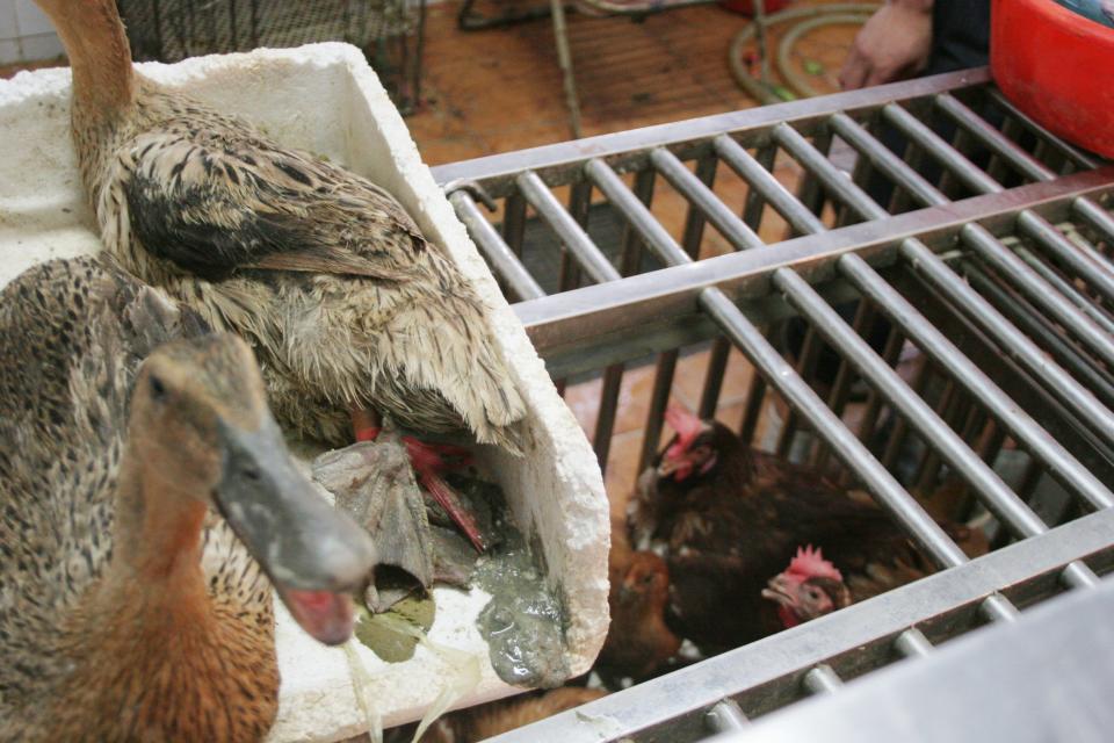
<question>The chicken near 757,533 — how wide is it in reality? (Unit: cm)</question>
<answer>18cm.</answer>
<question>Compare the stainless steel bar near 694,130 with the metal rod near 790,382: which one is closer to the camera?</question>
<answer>The metal rod.</answer>
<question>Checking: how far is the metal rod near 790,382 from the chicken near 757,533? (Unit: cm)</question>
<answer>40cm.</answer>
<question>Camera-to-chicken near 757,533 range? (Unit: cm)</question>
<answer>154cm.</answer>
